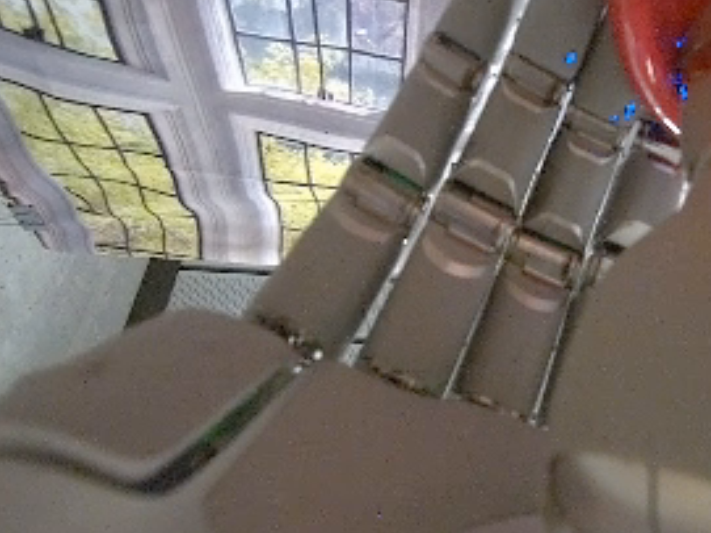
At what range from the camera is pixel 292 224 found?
2.888 ft

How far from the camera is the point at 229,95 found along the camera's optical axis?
690 millimetres

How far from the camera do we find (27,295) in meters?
1.291

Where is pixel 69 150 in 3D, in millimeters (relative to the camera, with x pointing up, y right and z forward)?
(129, -324, 826)

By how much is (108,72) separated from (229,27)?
0.154 m

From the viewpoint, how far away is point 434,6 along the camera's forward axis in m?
0.551

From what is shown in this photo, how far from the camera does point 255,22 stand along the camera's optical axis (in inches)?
23.92

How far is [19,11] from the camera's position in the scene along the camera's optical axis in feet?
2.175

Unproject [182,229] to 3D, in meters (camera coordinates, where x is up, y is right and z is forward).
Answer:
(0.048, -0.230, 0.936)

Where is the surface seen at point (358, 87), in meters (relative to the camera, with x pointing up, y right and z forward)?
(0.175, 0.009, 0.643)

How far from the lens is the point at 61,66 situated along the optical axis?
2.320 feet

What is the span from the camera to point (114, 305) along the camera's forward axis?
161.7 centimetres

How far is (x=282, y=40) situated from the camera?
61.8 centimetres
